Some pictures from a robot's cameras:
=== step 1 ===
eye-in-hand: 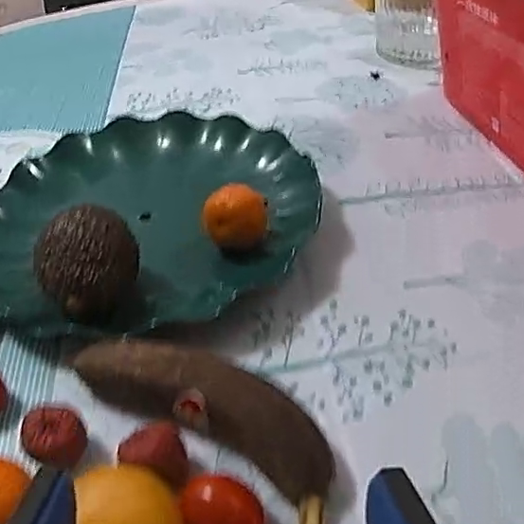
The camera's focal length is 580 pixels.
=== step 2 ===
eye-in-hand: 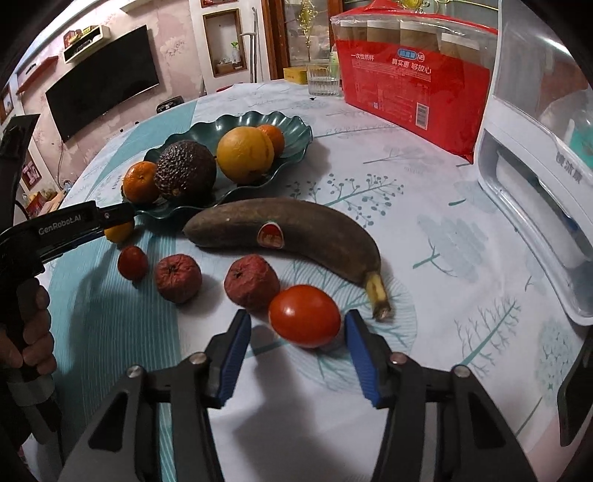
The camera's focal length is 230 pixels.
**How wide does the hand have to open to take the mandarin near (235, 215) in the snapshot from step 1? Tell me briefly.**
The true width of the mandarin near (235, 215) in the snapshot from step 1 is 4.1 centimeters.

